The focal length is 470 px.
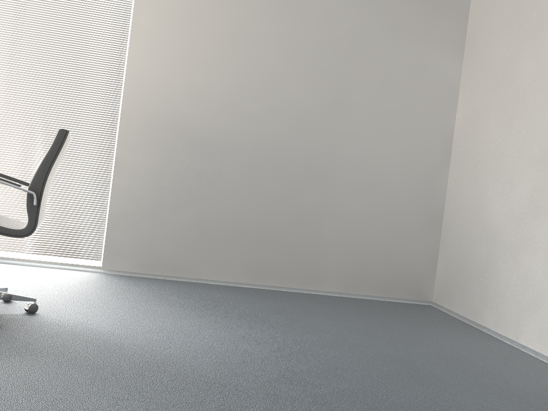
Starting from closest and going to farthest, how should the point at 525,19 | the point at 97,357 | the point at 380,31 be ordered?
the point at 97,357 → the point at 525,19 → the point at 380,31

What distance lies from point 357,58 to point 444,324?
248cm

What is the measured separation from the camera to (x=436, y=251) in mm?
4586

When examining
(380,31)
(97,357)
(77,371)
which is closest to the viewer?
(77,371)

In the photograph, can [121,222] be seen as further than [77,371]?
Yes

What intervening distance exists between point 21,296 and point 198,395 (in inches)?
55.6

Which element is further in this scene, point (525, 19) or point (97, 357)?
point (525, 19)

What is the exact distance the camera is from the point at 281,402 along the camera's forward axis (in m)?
1.91

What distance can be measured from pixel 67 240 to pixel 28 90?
4.36 feet

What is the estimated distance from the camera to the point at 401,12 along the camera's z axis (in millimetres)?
4476

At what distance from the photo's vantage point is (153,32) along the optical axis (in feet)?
13.7

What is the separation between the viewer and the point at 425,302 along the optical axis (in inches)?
179

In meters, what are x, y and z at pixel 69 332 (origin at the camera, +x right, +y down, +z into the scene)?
(-1.06, 0.65, 2.46)

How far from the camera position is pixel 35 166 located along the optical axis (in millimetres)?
4122

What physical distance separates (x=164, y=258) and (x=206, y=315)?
48.8 inches

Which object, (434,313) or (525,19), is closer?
(525,19)

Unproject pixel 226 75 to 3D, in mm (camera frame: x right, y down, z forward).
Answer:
(-425, -1165, 4261)

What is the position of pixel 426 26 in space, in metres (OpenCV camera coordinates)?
(1.45, -1.70, 4.52)

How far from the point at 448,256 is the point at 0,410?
380cm

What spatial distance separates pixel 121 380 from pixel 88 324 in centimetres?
80

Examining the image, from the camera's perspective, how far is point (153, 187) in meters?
4.20

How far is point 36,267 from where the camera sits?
403cm

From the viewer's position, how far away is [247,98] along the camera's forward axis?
4292 mm
